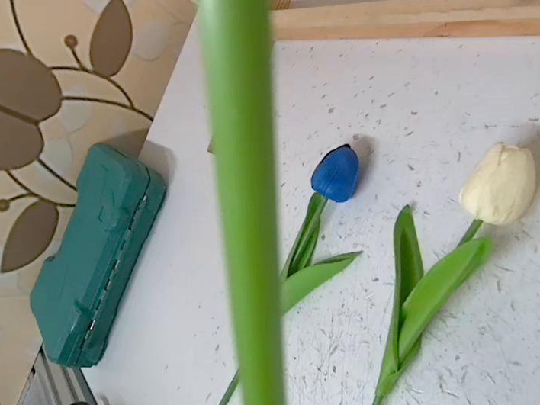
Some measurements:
(1) The white tulip at (496, 195) narrower than 2 inches? Format: JSON
Solution: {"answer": true}
(2) Direction check: does moving the blue tulip at (334, 179) to the white tulip at (496, 195) mean going left or right in the image? Format: JSON
Solution: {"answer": "right"}
